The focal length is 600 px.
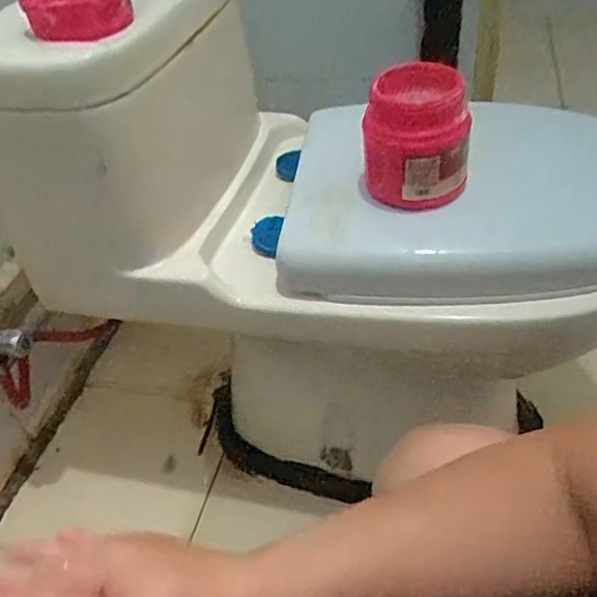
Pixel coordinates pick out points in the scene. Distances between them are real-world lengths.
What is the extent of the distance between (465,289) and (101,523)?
0.630 metres

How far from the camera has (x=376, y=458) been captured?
0.861 metres

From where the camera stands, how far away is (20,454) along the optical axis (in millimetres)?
1001

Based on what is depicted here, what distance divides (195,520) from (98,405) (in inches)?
11.26

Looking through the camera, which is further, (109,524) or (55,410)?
(55,410)

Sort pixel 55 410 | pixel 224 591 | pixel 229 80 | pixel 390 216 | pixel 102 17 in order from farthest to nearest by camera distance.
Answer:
1. pixel 55 410
2. pixel 229 80
3. pixel 390 216
4. pixel 102 17
5. pixel 224 591

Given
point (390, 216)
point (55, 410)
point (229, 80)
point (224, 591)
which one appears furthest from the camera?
point (55, 410)

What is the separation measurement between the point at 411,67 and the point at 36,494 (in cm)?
80.5

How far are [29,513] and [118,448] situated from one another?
0.555 ft

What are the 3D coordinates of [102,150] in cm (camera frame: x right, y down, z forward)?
(-17.9, -13.4, 55.0)

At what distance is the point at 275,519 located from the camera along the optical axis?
2.903 ft

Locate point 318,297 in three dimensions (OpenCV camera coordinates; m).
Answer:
(0.020, -0.001, 0.599)

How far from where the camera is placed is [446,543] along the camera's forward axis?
0.339 m

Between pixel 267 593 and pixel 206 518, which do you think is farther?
pixel 206 518

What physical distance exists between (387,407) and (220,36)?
1.728 feet

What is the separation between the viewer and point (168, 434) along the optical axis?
102.9cm

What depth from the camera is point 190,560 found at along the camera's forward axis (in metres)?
0.339

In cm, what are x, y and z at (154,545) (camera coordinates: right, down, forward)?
(-8.1, 14.0, 34.2)

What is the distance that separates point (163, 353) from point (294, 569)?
0.770 metres

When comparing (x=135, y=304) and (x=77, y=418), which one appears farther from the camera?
(x=77, y=418)

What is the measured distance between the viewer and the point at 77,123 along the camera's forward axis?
0.523m

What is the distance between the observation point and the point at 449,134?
54.7 centimetres

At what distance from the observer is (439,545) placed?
33.9cm
